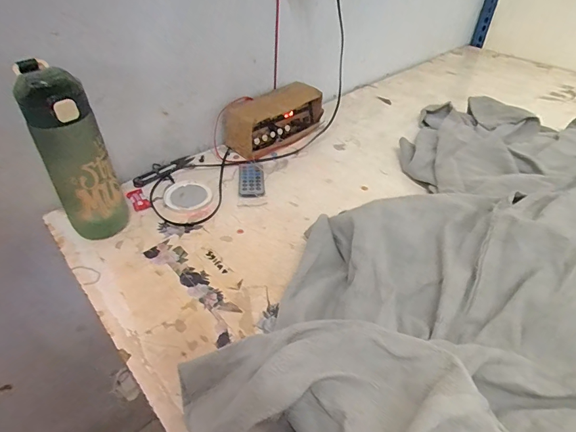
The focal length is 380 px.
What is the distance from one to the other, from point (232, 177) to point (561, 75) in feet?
2.94

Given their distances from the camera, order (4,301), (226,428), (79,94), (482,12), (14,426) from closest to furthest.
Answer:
(226,428), (79,94), (4,301), (14,426), (482,12)

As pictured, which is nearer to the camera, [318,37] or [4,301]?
[4,301]

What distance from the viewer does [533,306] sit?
41.8cm

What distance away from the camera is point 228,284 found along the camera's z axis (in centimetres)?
46.3

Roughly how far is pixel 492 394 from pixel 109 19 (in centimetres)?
58.7

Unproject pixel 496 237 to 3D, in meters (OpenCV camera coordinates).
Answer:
(0.237, 0.025, 0.439)

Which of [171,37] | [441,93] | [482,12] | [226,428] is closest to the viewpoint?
[226,428]

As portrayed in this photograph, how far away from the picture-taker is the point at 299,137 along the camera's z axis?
2.320 feet

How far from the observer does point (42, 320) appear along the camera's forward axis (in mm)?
654

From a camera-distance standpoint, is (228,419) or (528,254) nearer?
(228,419)

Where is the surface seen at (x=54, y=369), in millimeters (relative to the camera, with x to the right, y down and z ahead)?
(-456, 300, 716)

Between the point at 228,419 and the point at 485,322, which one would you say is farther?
the point at 485,322

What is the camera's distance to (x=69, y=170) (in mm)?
429

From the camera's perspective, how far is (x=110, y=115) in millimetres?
517

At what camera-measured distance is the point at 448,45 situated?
1062 mm

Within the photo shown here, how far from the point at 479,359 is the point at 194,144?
0.54m

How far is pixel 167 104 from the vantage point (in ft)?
1.93

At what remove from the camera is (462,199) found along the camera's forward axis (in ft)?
1.61

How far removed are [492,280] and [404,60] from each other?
0.73 meters

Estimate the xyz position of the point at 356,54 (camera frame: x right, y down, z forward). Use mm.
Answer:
(161, -380, 894)

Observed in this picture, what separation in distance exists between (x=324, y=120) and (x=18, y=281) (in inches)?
24.01
